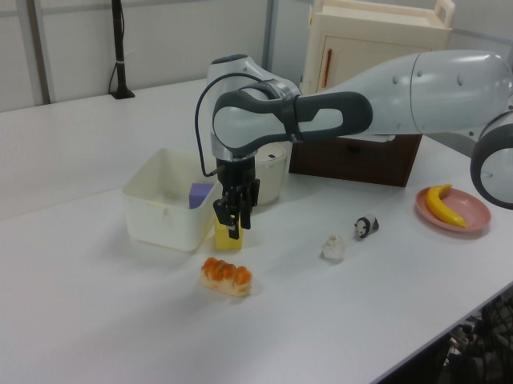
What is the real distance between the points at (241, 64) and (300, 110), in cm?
18.9
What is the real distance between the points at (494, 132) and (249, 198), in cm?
50.5
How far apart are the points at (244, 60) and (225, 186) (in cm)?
24.0
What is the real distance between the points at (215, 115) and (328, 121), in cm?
18.3
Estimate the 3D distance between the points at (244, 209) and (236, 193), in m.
0.073
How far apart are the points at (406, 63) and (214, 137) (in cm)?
37.1
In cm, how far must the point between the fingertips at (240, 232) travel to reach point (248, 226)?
2.2
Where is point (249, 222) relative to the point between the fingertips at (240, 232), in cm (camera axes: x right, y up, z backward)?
2.0, 2.1, -0.3
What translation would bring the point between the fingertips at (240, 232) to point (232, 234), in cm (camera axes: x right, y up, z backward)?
-1.5, -0.2, 2.9
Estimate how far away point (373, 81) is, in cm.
66.0
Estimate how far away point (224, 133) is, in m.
0.751
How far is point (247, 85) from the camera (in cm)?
83.2
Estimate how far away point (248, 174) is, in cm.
92.2
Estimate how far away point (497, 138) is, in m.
0.566
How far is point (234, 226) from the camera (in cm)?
97.4
